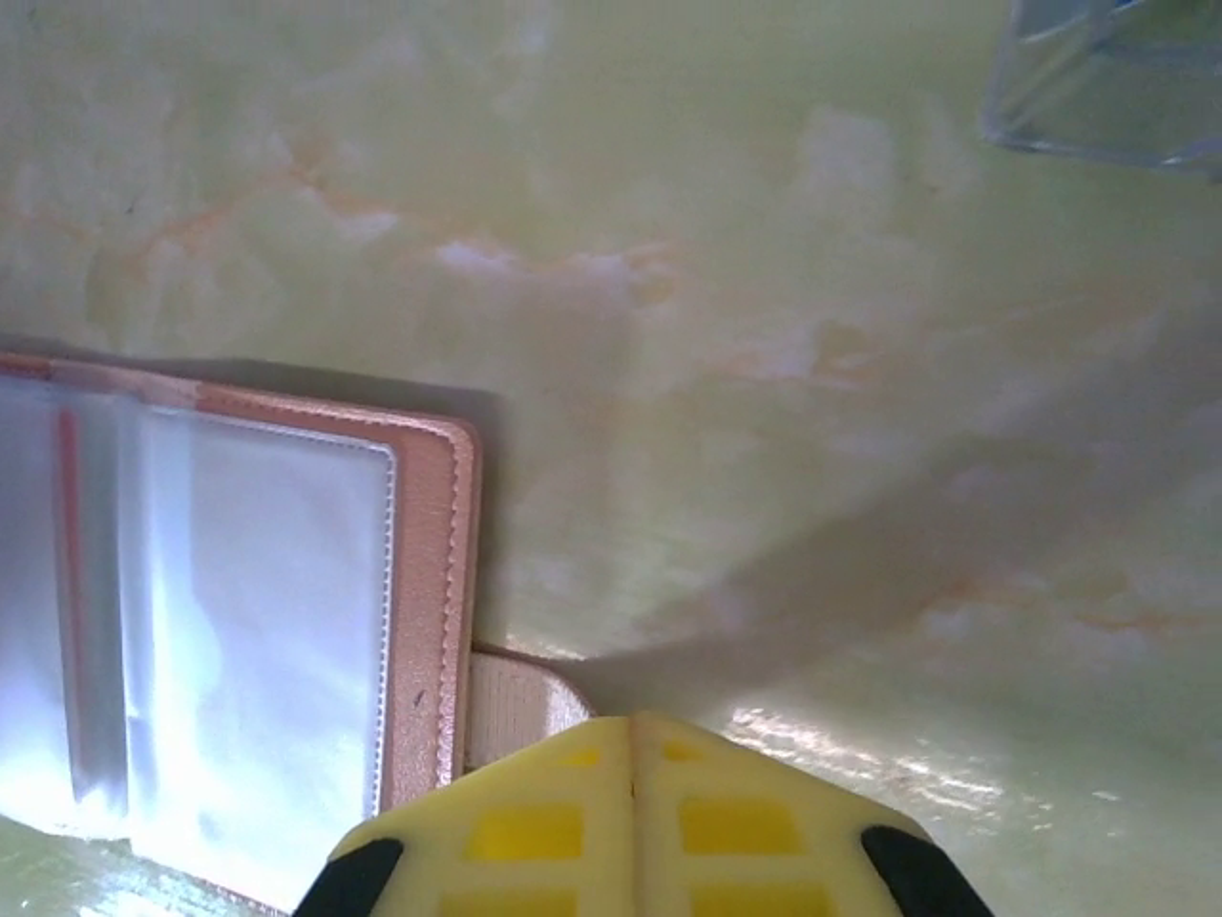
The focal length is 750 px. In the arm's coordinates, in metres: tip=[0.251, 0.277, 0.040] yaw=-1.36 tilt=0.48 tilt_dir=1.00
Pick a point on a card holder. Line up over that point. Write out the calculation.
Card holder: pixel (235, 564)
Where the gripper would land: (690, 667)
Offset right in the image ≈ -0.085 m
Offset up in the image ≈ 0.015 m
Image right, in the arm's axes = (cos(yaw), sin(yaw)) = (cos(-1.36), sin(-1.36)) = (0.209, -0.978)
Image up, in the arm's axes = (-sin(yaw), cos(yaw)) = (0.978, 0.209)
Move = offset right * image right + offset up * image up = -0.085 * (0.209, -0.978) + 0.015 * (0.978, 0.209) = (-0.003, 0.086) m
Target = tip + move = (0.251, 0.277) + (-0.003, 0.086) = (0.248, 0.363) m
Distance to move = sqrt((-0.003)^2 + 0.086^2) = 0.086 m
Lined up before moving (within 0.02 m)? 0.086 >= 0.02, so no
